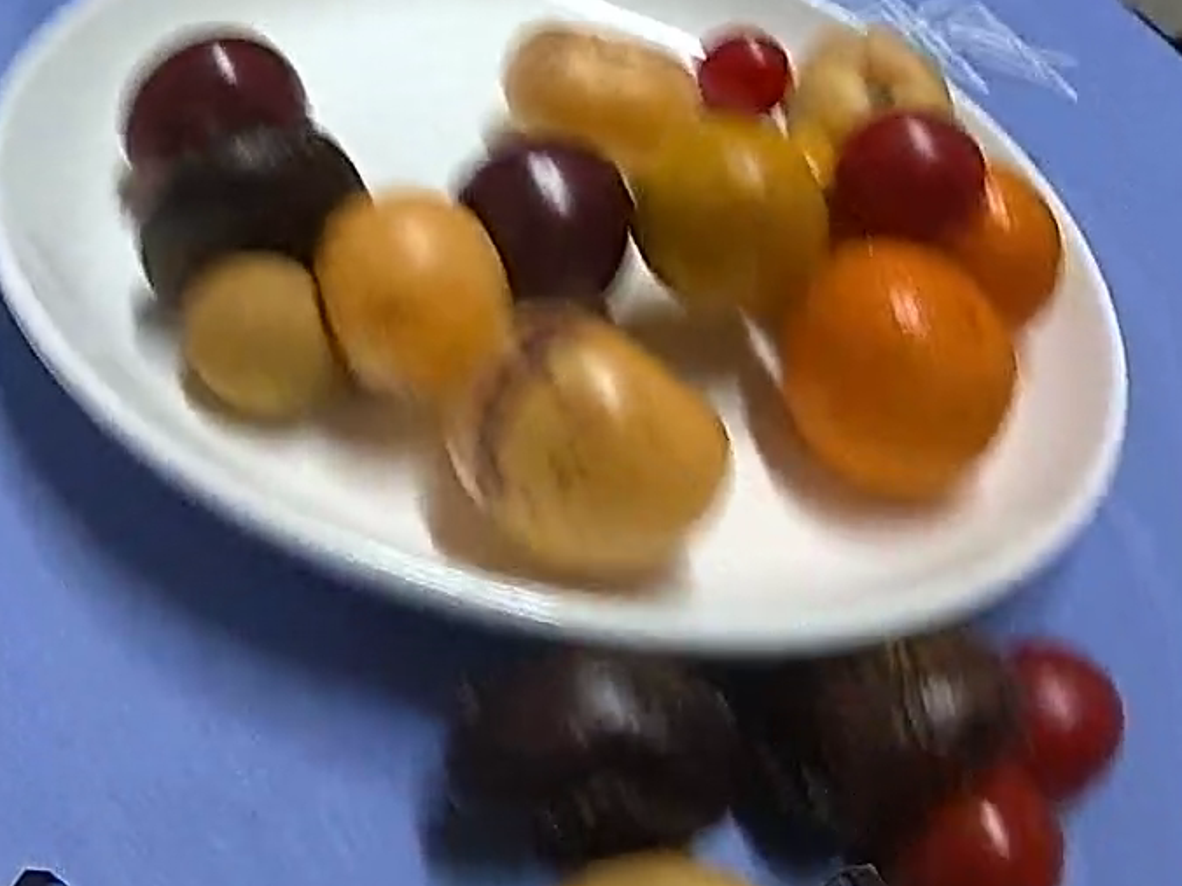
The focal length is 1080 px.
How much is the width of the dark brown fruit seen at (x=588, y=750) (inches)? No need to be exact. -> approximately 1 in
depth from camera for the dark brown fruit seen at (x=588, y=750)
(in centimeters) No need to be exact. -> approximately 14 cm
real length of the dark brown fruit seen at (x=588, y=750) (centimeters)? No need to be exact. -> approximately 4 cm
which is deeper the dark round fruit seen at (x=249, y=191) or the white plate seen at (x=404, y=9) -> the white plate
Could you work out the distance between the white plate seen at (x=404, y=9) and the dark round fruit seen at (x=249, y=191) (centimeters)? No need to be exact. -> approximately 15 cm
